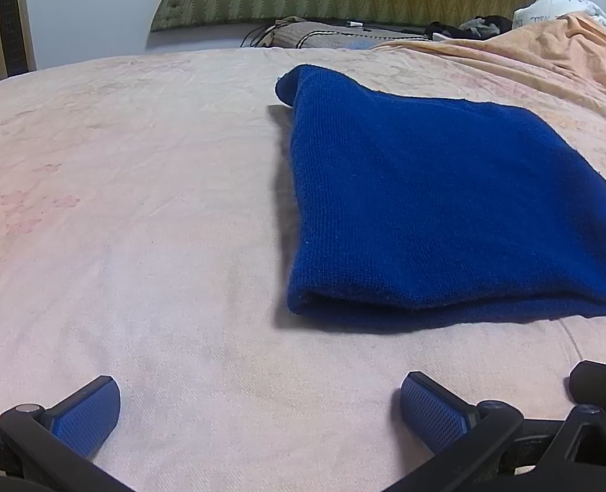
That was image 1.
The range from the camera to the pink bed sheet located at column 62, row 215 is 23 centimeters.
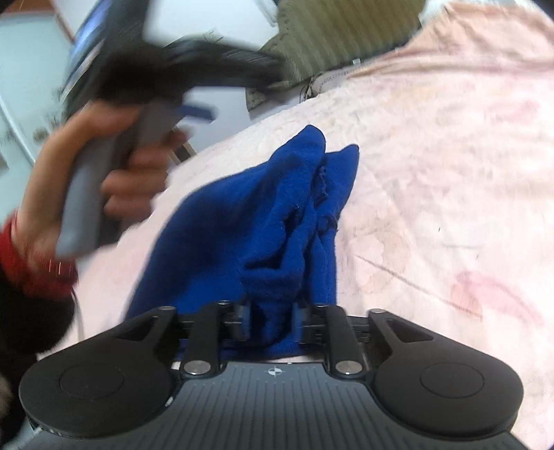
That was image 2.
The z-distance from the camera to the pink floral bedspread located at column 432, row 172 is 19 centimeters.
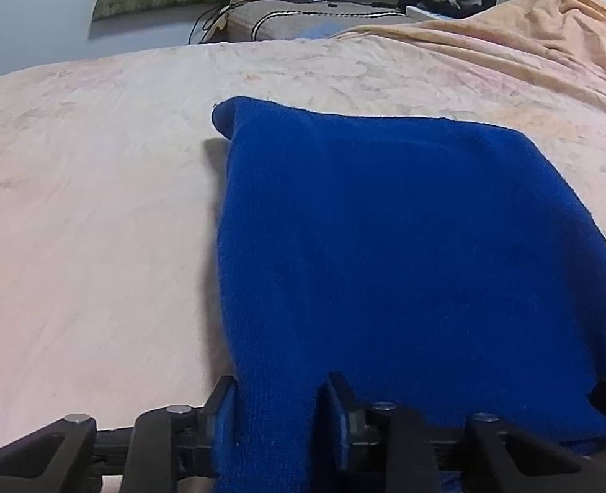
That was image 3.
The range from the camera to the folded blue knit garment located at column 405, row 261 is 20 centimeters.
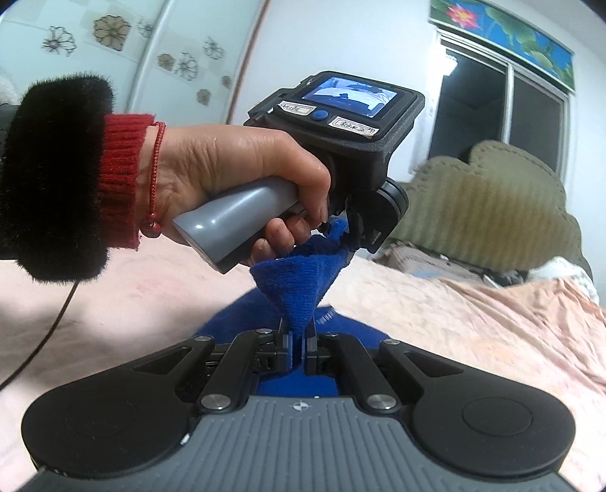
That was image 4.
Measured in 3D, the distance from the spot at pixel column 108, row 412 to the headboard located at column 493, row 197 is 175 centimeters.
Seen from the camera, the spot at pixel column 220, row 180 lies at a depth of 15 centimeters.
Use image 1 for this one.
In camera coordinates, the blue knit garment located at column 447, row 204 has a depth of 21 centimeters.
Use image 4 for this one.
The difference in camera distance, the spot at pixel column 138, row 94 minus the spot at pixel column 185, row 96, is -28 centimeters.
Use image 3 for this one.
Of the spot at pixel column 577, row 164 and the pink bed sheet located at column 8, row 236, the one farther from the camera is the spot at pixel column 577, row 164.
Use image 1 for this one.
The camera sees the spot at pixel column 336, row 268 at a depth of 16 centimeters.
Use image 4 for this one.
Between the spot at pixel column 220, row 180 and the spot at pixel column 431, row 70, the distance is 179 centimeters.
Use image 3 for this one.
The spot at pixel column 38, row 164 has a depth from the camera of 33 centimeters.
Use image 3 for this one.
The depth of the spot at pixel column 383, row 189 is 24 centimeters.
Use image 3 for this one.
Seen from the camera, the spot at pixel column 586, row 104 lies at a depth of 48 centimeters.
